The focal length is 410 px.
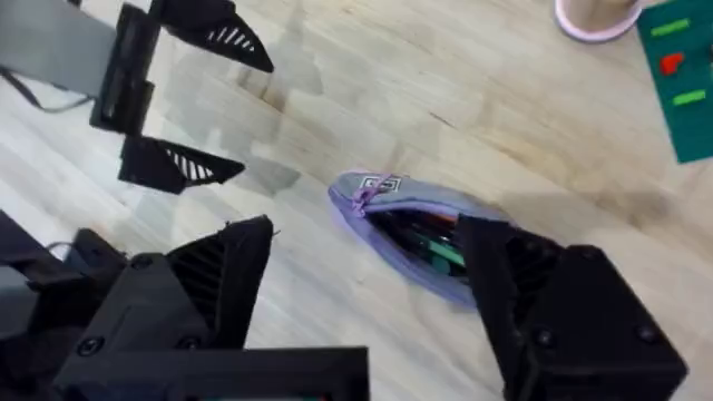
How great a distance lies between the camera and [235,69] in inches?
20.92

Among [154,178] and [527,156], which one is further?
[527,156]

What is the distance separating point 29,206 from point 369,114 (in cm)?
54.5

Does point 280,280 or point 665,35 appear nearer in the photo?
point 665,35

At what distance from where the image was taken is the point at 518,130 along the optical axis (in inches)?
17.27

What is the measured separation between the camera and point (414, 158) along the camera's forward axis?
467 mm

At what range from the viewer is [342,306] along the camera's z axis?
48.8cm

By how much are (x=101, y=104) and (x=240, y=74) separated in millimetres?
226

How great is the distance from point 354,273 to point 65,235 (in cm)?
44.7

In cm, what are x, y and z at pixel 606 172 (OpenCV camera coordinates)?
(25.0, -2.3, 41.5)

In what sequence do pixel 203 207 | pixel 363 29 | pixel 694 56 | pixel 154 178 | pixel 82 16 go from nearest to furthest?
pixel 82 16 → pixel 154 178 → pixel 694 56 → pixel 363 29 → pixel 203 207

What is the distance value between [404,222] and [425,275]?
75 millimetres

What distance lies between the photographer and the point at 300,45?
50.8 centimetres

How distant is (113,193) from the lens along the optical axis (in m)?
0.580

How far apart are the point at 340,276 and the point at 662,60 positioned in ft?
1.321

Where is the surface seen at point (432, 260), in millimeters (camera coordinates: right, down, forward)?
(75, 69, 427)

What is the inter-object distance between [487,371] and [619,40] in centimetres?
37.3

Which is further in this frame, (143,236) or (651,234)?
(143,236)

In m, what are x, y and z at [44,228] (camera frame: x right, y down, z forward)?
(-0.478, 0.052, 0.613)

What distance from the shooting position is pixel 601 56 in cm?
41.9

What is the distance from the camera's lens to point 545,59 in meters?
0.433

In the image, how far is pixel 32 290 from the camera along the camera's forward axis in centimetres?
41.8

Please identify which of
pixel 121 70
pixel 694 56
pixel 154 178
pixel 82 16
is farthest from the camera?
pixel 694 56
